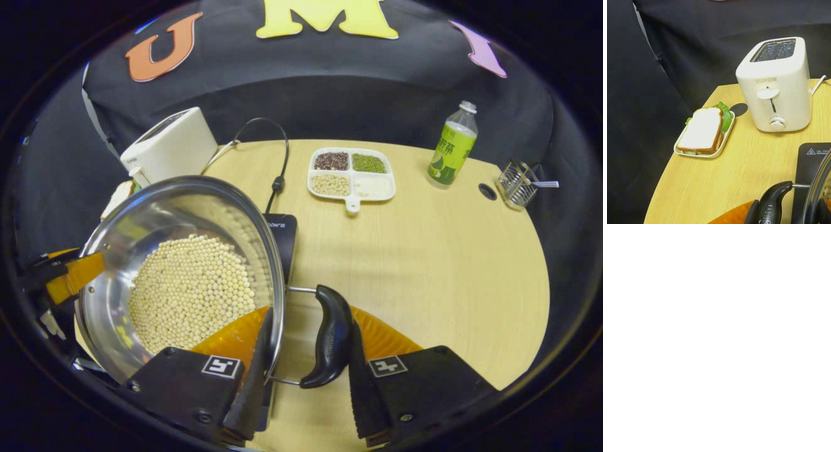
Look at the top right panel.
When the white toaster at (775, 83) and the sandwich at (704, 133) are compared by camera distance, the farther is the sandwich.
Looking through the camera, pixel (747, 9) is about 42.7 centimetres away.
Straight-line distance, pixel (735, 81) to the sandwich at (704, 133): 31.8 centimetres.
